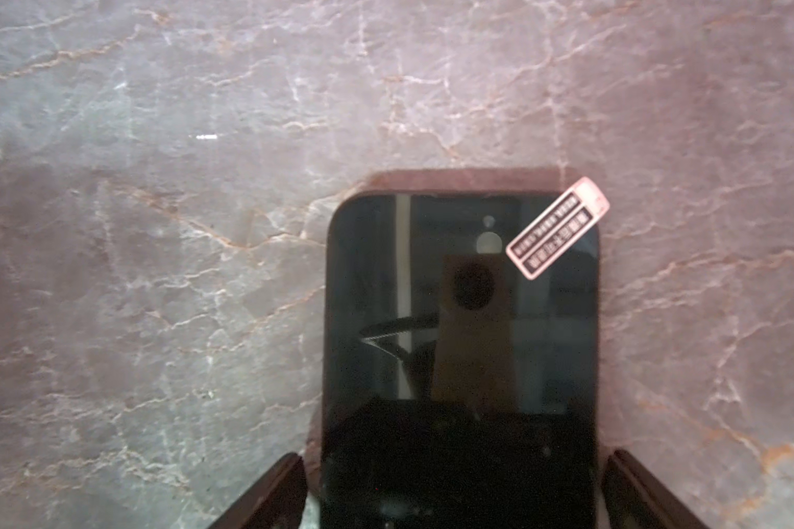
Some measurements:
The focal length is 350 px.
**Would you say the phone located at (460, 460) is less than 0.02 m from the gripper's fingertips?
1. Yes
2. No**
1

